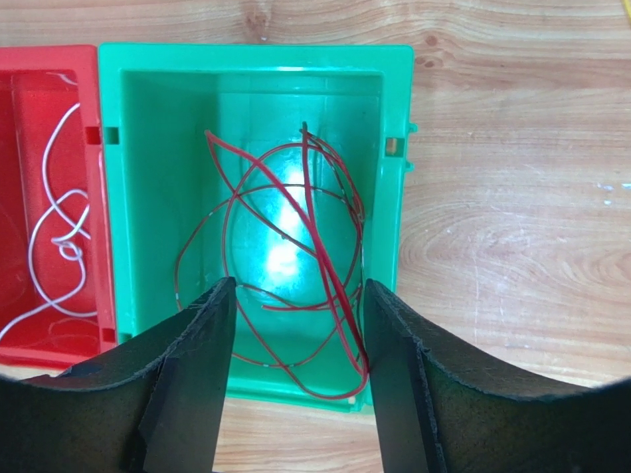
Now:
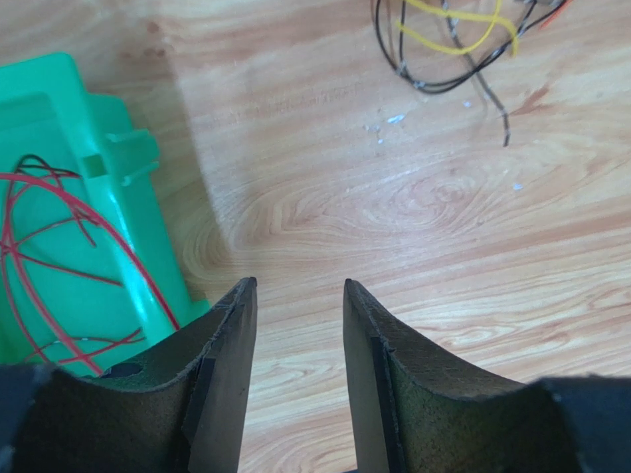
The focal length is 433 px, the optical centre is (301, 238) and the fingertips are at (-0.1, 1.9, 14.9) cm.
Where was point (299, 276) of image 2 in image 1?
[474, 304]
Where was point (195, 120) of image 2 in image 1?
[436, 131]
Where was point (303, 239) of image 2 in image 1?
[492, 270]
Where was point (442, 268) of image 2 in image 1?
[624, 347]
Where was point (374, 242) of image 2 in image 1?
[563, 297]
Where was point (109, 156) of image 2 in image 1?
[406, 142]
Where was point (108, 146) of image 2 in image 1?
[409, 133]
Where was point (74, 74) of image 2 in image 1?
[411, 65]
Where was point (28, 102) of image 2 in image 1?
[344, 78]
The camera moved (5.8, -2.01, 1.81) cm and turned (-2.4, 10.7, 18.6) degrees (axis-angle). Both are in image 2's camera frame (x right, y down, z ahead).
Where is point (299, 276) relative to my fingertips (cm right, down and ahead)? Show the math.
Same point in image 1: (474, 304)
Lens distortion: small
Without the rotation = (474, 304) rotated by (2.4, -10.7, -18.6) degrees = (395, 240)
Parallax in x = 395 - 299 = 96 px
Pixels from centre = 395 - 301 = 94 px
Depth = (focal length × move right - pixels from centre × move ahead) / parallax = (433 × 5.8 - 94 × 1.81) / 96 = (2511.4 - 170.14) / 96 = 2341.26 / 96 = 24.4 cm
Right of the camera = (x - centre x) × depth / focal length = (299 - 301) × 24.4 / 433 = -0.1 cm
Down from the camera = (y - centre y) × depth / focal length = (276 - 238) × 24.4 / 433 = 2.1 cm
Offset = (right, down, depth) - fingertips = (-0.1, 2.1, 24.4) - (-0.1, 1.9, 14.9) = (0.0, 0.2, 9.5) cm
If I closed now, would that point be between the fingertips? no
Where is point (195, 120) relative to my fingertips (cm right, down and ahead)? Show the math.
Same point in image 1: (436, 131)
Lens distortion: small
Without the rotation = (436, 131) rotated by (2.4, -10.7, -18.6) degrees = (311, 91)
Parallax in x = 311 - 195 = 116 px
Pixels from centre = 311 - 301 = 10 px
Depth = (focal length × move right - pixels from centre × move ahead) / parallax = (433 × 5.8 - 10 × 1.81) / 116 = (2511.4 - 18.1) / 116 = 2493.3 / 116 = 21.5 cm
Right of the camera = (x - centre x) × depth / focal length = (195 - 301) × 21.5 / 433 = -5.3 cm
Down from the camera = (y - centre y) × depth / focal length = (120 - 238) × 21.5 / 433 = -5.9 cm
Offset = (right, down, depth) - fingertips = (-5.3, -5.9, 21.5) - (-0.1, 1.9, 14.9) = (-5.2, -7.8, 6.6) cm
If I closed now, would that point be between the fingertips? no
